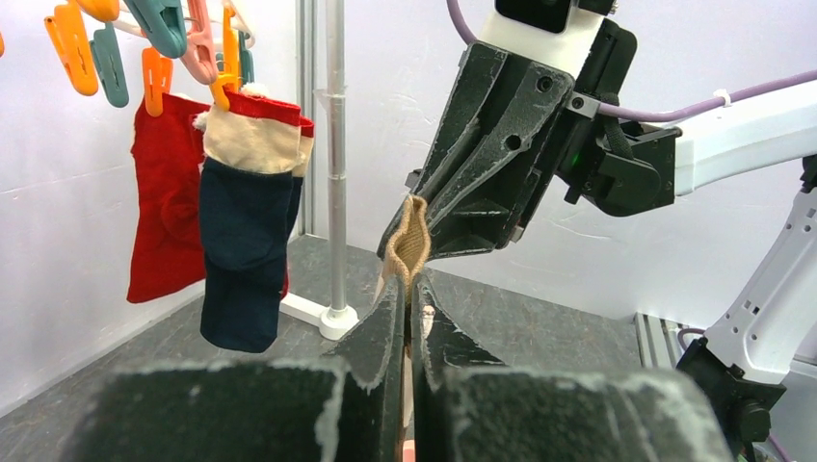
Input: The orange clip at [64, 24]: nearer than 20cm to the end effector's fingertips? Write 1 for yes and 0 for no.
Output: 0
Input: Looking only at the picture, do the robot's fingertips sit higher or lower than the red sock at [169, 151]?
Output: Lower.
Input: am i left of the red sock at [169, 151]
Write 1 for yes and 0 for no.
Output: 0
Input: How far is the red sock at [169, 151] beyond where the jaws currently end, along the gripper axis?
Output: 232mm.
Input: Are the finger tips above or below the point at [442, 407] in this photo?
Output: Above.
